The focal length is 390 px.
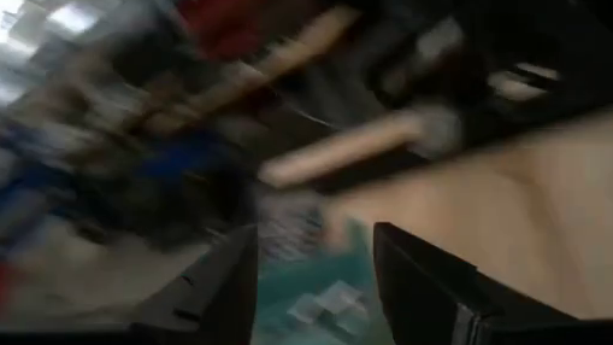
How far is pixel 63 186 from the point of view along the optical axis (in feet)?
11.51

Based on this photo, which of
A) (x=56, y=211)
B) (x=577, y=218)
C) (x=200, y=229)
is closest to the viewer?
(x=577, y=218)

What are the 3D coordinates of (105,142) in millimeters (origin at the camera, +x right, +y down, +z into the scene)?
(-1735, -255, 3239)

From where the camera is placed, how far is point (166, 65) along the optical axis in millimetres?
3475

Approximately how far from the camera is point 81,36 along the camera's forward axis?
334.9cm

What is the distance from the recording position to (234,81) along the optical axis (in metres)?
2.63

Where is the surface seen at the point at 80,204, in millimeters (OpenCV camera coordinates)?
(-2164, 304, 3562)

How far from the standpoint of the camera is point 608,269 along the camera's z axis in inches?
11.65

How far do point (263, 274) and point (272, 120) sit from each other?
296.9 cm

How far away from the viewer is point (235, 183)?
2386 mm

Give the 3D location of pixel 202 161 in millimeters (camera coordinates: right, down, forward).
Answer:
(-665, -74, 2455)

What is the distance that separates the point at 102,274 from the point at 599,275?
369.8 cm

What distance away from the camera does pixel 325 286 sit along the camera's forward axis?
39.1 centimetres

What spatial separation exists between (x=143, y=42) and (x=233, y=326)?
150.35 inches

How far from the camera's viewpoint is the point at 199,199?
2.53 meters

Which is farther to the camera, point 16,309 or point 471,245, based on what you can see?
point 16,309

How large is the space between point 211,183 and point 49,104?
2.21m

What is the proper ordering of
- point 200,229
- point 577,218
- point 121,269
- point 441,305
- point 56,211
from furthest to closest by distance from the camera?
point 56,211
point 121,269
point 200,229
point 577,218
point 441,305

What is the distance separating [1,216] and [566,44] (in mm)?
4685

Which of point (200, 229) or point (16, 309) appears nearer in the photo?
point (200, 229)

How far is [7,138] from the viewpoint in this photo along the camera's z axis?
3498 millimetres

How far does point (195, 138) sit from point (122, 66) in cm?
102.8

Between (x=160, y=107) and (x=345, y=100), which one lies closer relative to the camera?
(x=345, y=100)
